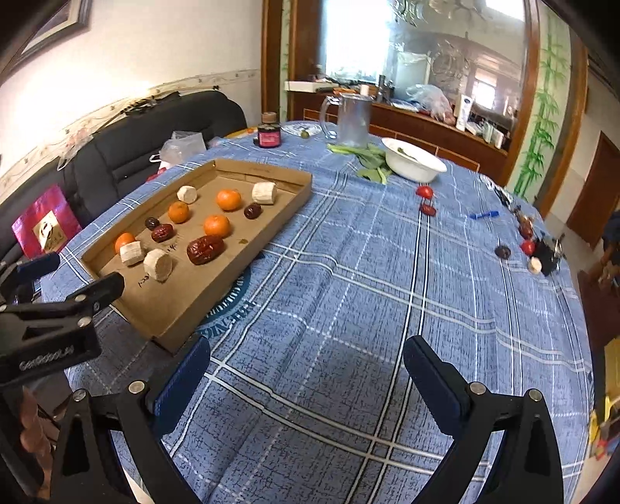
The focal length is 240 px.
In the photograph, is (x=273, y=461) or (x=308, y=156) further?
(x=308, y=156)

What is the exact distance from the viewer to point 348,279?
254 millimetres

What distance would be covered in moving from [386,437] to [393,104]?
1.17 metres

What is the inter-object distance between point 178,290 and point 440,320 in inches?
10.96

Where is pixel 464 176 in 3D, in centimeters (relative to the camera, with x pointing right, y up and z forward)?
(42.8, 24.7, 50.6)

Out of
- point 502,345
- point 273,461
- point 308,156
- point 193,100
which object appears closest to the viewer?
point 273,461

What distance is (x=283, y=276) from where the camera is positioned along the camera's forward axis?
9.90 inches

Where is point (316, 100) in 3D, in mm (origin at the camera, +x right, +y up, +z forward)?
(51, 893, 1052)

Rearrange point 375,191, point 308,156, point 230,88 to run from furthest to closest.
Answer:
point 230,88 → point 308,156 → point 375,191

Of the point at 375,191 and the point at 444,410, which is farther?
the point at 375,191

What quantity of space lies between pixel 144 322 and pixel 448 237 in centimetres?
41.7

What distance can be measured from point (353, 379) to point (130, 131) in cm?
132.4

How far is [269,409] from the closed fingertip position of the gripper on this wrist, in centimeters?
8.2

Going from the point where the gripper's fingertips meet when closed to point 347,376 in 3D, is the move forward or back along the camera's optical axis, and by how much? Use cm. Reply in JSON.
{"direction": "forward", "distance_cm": 5.0}

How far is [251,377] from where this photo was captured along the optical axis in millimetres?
170

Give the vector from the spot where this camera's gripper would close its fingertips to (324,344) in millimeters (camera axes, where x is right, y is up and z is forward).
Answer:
(14, -31, 71)

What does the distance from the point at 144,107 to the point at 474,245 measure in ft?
4.86

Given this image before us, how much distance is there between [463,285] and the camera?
252 mm

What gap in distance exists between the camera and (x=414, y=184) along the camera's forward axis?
431 millimetres

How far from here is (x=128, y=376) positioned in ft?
0.50

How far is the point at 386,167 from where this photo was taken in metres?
0.46

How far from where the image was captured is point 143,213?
293mm

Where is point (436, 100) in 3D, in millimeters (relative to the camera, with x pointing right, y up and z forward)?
(561, 722, 727)

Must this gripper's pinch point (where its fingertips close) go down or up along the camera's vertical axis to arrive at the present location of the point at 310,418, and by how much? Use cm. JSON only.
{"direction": "down", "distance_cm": 7.7}

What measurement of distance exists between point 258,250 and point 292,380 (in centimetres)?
14.5

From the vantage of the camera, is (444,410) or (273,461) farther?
(273,461)

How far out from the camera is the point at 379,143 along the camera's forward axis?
595mm
